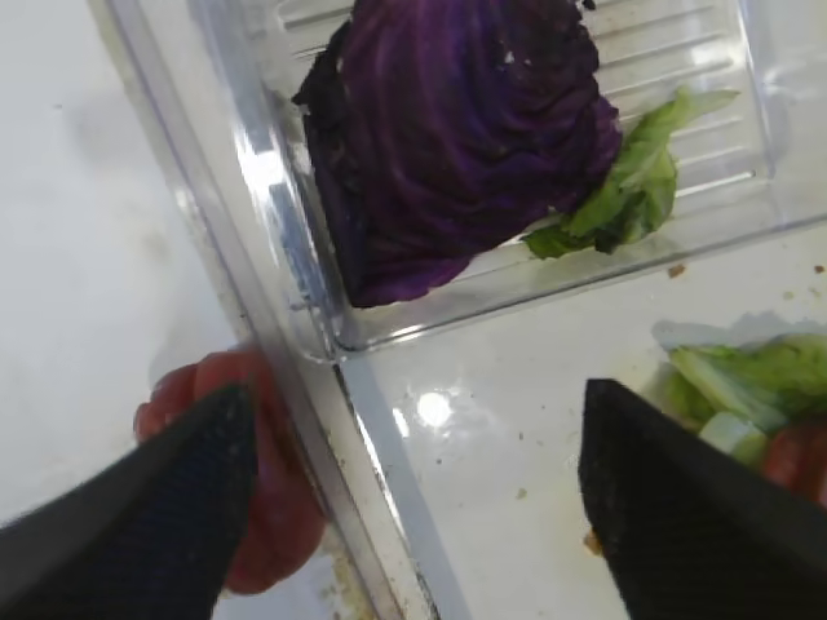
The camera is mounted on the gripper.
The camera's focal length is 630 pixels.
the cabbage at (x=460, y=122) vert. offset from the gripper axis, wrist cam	4.4 centimeters up
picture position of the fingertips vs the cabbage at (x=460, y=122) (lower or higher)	lower
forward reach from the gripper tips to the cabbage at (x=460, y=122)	10.1 centimeters
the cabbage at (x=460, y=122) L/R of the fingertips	right
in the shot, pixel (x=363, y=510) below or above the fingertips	below
